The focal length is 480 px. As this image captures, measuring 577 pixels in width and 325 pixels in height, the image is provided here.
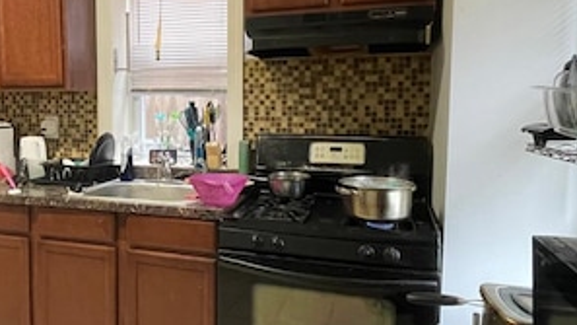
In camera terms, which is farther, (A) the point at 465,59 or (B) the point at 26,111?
(B) the point at 26,111

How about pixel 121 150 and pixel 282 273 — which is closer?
pixel 282 273

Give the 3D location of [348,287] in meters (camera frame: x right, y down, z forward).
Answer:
(0.18, 0.43, 1.77)

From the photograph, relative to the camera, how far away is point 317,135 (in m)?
2.37

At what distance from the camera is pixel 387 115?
2.37 m

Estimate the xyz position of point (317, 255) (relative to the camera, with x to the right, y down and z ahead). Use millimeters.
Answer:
(80, 328, 1791)

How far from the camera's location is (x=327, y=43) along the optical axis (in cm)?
204

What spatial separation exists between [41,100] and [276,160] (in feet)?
4.93

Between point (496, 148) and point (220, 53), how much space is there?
1.41 m

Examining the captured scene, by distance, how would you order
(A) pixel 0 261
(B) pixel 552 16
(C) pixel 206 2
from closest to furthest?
(B) pixel 552 16 → (A) pixel 0 261 → (C) pixel 206 2

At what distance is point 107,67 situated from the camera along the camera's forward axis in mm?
2553

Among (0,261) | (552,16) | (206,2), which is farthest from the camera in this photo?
(206,2)

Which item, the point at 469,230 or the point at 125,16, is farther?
the point at 125,16

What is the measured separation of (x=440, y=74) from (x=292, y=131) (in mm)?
748

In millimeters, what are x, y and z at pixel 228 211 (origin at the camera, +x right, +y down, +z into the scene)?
(-261, 191, 1934)

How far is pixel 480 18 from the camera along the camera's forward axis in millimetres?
1722

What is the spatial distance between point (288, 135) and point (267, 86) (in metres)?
0.30

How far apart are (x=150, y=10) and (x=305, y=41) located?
1.07 m

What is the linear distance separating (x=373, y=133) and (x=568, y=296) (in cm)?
145

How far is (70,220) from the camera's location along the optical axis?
2021mm

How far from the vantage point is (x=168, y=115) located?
2.68m

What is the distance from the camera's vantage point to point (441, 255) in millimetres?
1801

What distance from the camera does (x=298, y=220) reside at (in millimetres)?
1836
